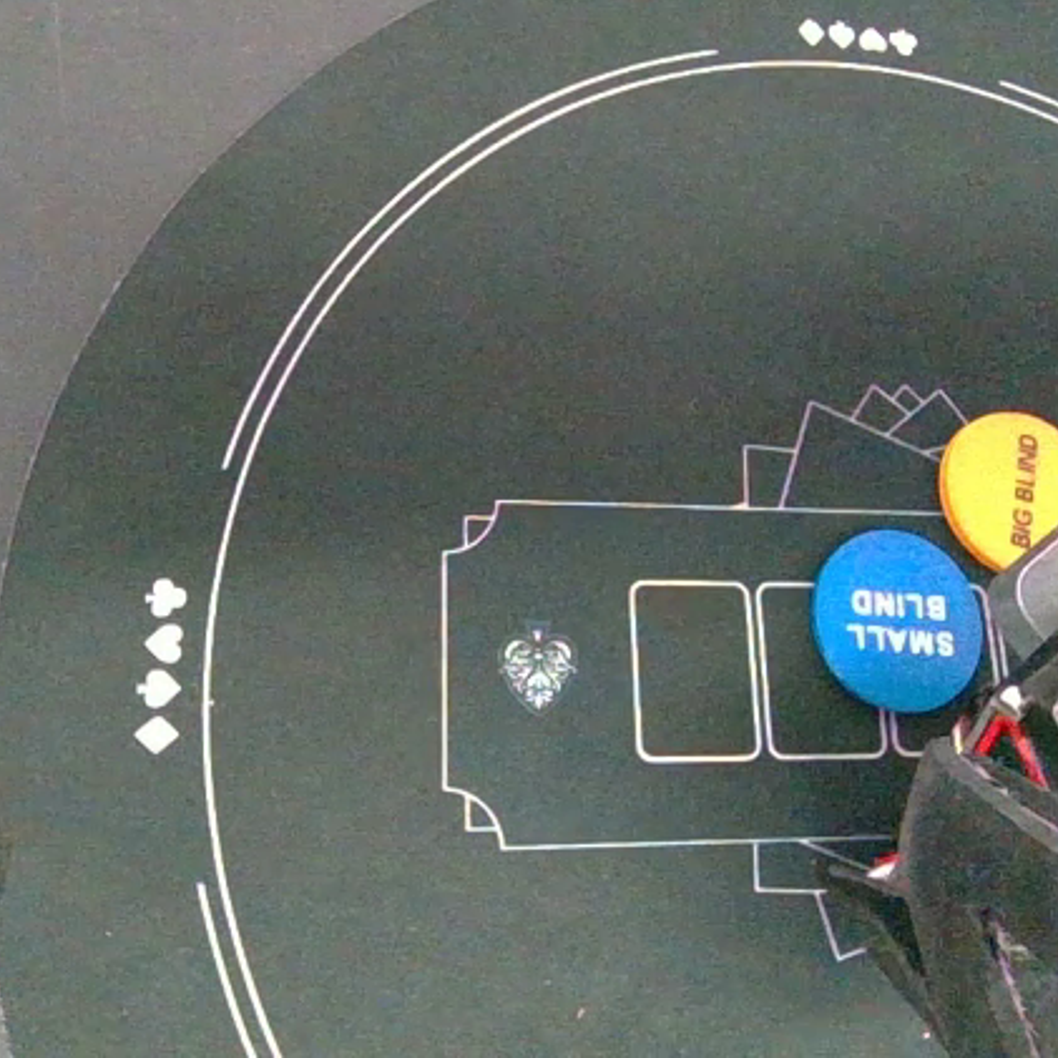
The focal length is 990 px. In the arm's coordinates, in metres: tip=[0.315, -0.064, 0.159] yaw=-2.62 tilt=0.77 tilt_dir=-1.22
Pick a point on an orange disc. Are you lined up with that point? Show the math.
Orange disc: pixel (1016, 488)
Going straight down, the gripper lands at: (360, 787)
Offset right in the picture ≈ 0.184 m
Offset up in the picture ≈ 0.083 m
Picture right, in the arm's axes = (cos(yaw), sin(yaw)) = (cos(-2.62), sin(-2.62)) = (-0.867, -0.498)
Picture up, in the arm's axes = (-sin(yaw), cos(yaw)) = (0.498, -0.867)
Move = offset right × picture right + offset up × picture up = 0.184 × (-0.867, -0.498) + 0.083 × (0.498, -0.867) = (-0.118, -0.164) m
New position = tip + move = (0.315, -0.064) + (-0.118, -0.164) = (0.197, -0.228) m
Length of the move = √((-0.118)² + (-0.164)²) = 0.202 m
Lined up (within 0.02 m)? 0.202 ≥ 0.02, so no
